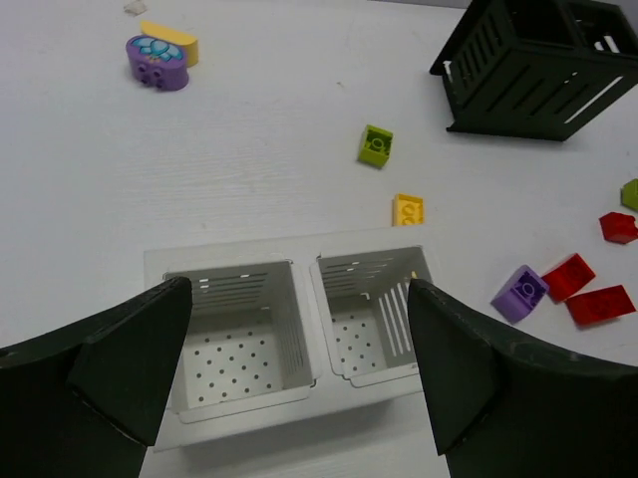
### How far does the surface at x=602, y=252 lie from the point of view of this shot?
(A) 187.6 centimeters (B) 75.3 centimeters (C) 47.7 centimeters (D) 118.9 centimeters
(C) 47.7 centimeters

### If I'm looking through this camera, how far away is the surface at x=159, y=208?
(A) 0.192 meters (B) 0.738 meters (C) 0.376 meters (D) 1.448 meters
(C) 0.376 meters

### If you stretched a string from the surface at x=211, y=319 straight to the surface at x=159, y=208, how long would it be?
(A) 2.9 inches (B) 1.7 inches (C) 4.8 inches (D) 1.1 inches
(C) 4.8 inches

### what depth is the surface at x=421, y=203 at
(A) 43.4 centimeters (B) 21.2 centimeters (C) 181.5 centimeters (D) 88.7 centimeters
(A) 43.4 centimeters

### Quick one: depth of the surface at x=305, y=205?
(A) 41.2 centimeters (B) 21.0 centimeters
(A) 41.2 centimeters

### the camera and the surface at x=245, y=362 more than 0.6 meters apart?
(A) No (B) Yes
(A) No

